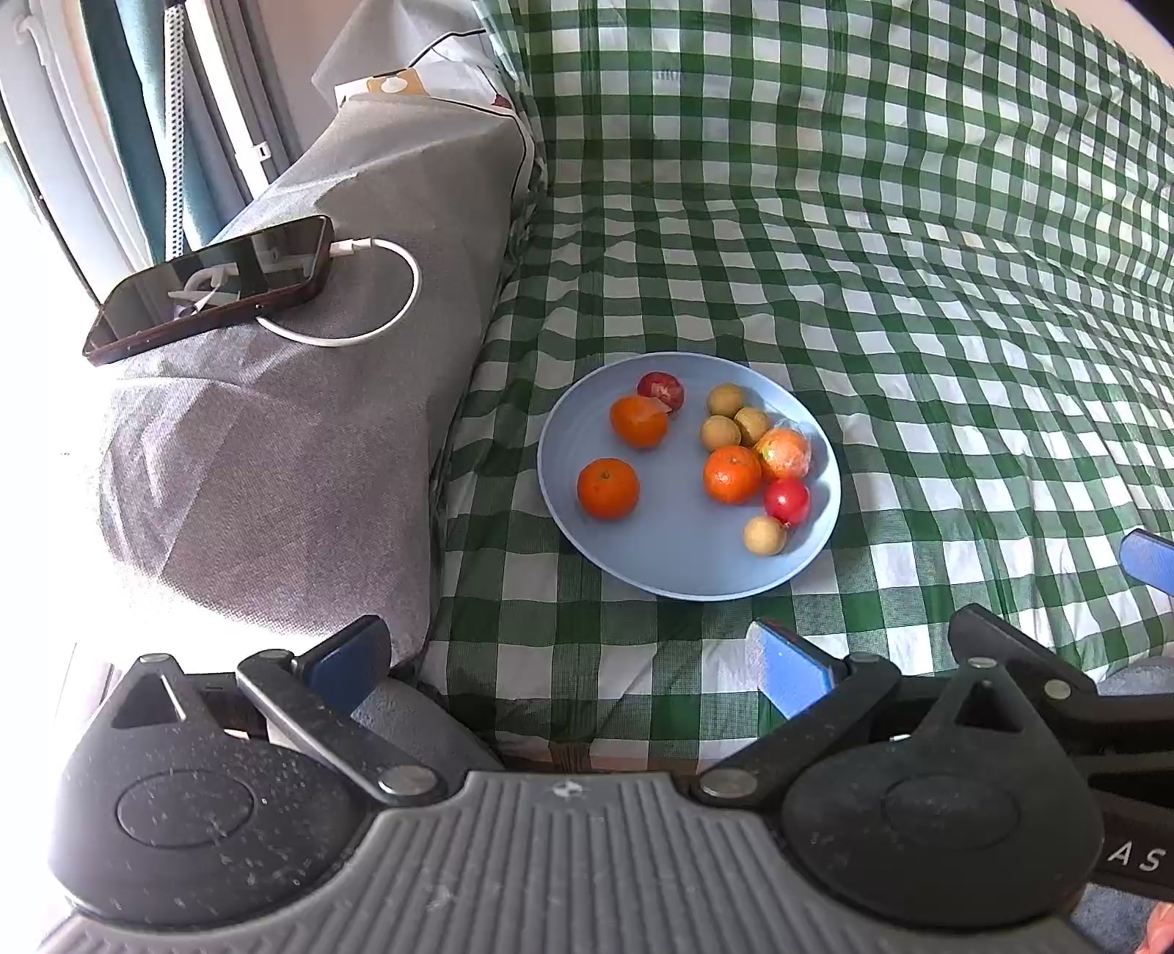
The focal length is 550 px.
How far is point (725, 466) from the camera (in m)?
0.319
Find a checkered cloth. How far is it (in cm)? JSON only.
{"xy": [907, 210], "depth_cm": 53.4}
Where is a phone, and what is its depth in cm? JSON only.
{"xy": [271, 269], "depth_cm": 23.2}
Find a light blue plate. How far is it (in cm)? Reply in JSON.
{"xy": [679, 548], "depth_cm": 31.5}
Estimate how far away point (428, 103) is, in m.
0.396
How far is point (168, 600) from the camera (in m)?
0.163
